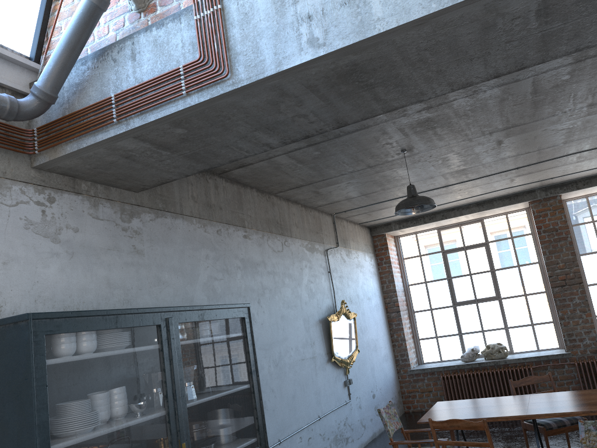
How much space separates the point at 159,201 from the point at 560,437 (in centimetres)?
621

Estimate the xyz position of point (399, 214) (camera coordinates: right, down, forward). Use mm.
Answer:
(1228, -110, 6315)

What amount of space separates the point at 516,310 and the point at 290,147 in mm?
7258

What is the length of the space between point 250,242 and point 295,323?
1.40 meters

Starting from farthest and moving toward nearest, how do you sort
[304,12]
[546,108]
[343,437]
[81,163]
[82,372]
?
1. [343,437]
2. [546,108]
3. [81,163]
4. [82,372]
5. [304,12]

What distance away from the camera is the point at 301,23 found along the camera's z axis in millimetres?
2922

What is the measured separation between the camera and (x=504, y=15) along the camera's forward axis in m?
2.72

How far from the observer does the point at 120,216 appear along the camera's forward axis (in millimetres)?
4511

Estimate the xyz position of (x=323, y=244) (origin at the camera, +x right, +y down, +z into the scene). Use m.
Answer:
(0.41, 0.34, 8.62)

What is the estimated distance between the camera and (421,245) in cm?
1159

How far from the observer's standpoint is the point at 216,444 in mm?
4101

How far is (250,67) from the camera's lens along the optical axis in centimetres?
304

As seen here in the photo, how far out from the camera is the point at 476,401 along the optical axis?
5.81 m

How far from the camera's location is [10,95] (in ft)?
12.4

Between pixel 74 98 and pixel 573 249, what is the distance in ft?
29.7

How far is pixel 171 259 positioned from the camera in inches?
197

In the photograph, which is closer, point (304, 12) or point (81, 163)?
point (304, 12)

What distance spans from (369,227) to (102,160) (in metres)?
8.01

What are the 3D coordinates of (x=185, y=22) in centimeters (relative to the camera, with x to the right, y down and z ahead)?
(-72, -128, 330)

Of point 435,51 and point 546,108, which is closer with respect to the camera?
point 435,51

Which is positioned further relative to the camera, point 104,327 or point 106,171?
point 106,171

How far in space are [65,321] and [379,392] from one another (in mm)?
7489

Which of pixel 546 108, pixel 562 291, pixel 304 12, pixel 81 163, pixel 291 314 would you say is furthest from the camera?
pixel 562 291
